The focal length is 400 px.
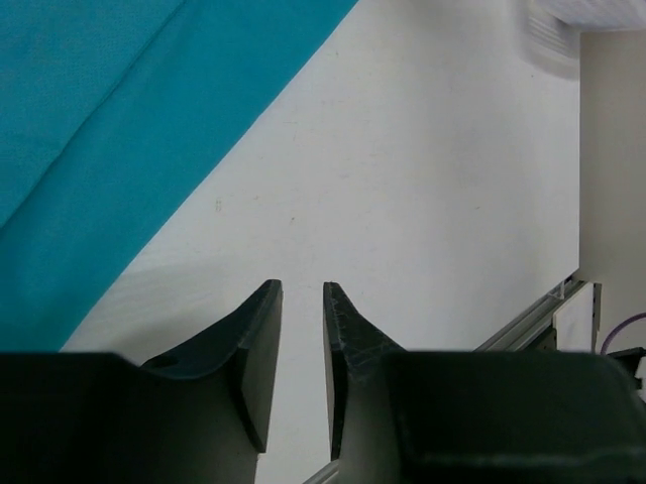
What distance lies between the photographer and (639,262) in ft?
2.116

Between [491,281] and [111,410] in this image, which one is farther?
[491,281]

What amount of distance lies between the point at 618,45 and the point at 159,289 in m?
0.727

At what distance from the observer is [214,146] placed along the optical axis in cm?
21.3

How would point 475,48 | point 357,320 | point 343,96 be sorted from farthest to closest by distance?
point 475,48, point 343,96, point 357,320

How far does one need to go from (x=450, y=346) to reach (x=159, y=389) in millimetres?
393

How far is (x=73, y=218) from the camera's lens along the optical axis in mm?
172

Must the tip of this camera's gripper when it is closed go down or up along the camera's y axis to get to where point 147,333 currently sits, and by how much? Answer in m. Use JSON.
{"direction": "down", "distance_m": 0.027}

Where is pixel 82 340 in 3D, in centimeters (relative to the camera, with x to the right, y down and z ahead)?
(-10.6, 4.3, 17.9)

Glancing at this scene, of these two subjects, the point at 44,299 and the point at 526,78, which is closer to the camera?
the point at 44,299

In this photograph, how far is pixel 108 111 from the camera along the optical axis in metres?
0.177

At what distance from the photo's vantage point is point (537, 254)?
1.745ft

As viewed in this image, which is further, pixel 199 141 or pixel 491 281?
pixel 491 281

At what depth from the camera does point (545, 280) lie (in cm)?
55.9

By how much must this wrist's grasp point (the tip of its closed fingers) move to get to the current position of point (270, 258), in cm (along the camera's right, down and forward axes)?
(-2.2, -0.9, 9.4)

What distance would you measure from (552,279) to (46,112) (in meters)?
0.629

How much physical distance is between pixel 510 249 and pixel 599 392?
0.490 metres

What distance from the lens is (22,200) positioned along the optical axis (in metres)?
0.158

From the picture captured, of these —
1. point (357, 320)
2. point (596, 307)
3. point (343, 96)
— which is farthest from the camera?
point (596, 307)

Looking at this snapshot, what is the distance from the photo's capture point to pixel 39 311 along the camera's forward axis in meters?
0.166

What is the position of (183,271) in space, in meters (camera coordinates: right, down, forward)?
(-0.069, 0.014, 0.208)

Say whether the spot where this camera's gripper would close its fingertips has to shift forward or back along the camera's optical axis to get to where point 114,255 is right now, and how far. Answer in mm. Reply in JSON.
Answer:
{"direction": "forward", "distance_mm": 34}

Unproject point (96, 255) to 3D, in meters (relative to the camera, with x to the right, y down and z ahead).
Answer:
(-0.099, 0.004, 0.179)

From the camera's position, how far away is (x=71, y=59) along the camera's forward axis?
16.5 cm

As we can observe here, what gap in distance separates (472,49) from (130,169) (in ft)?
1.146

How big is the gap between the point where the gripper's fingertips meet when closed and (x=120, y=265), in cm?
9.4

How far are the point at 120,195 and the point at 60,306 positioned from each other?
0.182 ft
